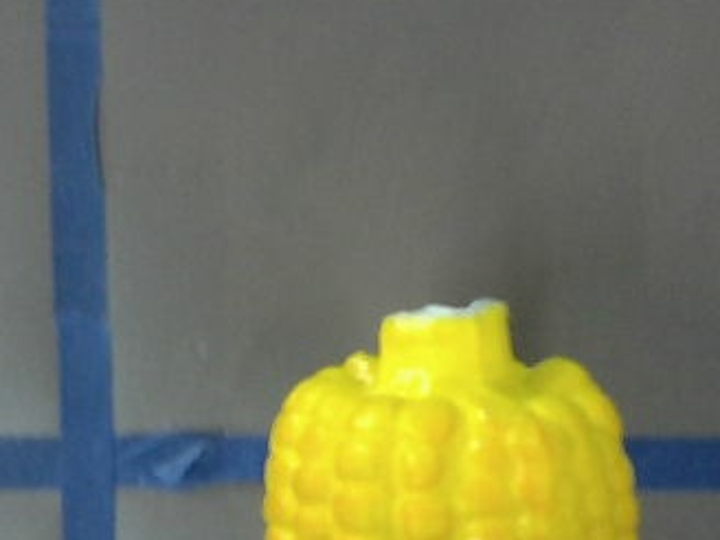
depth order the spot at pixel (591, 389) vs the spot at pixel (240, 442) - farther: spot at pixel (240, 442)
estimated depth of the spot at pixel (609, 389) (cm): 19
viewer distance to the spot at pixel (659, 12) (cm): 19
viewer distance to the spot at pixel (121, 407) (cm): 19
camera depth of the spot at pixel (424, 60) (cm): 19
